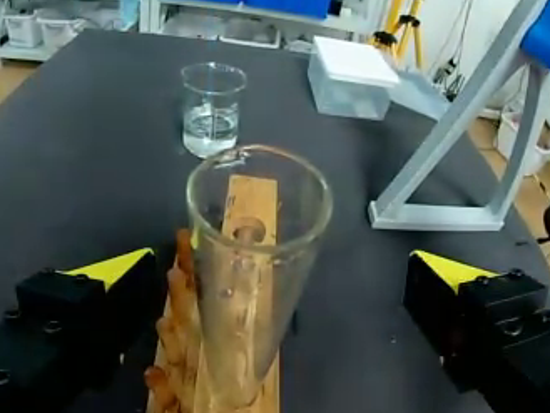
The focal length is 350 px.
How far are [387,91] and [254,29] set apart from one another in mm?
1706

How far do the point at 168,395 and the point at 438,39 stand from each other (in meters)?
2.589

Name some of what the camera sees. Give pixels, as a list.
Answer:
- tube (253,243)

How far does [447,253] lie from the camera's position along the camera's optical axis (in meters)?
0.321

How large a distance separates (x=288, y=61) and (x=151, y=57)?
233 millimetres

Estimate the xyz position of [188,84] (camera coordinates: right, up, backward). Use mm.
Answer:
(-84, 113, -313)

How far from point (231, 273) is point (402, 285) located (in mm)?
256

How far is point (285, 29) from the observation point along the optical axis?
194.1 cm

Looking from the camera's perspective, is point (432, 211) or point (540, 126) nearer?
point (540, 126)

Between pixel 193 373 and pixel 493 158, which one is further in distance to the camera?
pixel 493 158

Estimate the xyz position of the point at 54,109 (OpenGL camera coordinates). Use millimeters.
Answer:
(-282, 108, -372)

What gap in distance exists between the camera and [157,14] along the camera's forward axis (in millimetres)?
1532

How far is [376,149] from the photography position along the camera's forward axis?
422 millimetres

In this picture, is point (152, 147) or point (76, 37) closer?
point (152, 147)

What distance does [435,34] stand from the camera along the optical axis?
2.059 meters

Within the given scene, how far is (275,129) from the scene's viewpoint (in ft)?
1.375

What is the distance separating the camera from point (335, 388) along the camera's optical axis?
0.221 m

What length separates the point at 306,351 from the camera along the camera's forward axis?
0.785ft
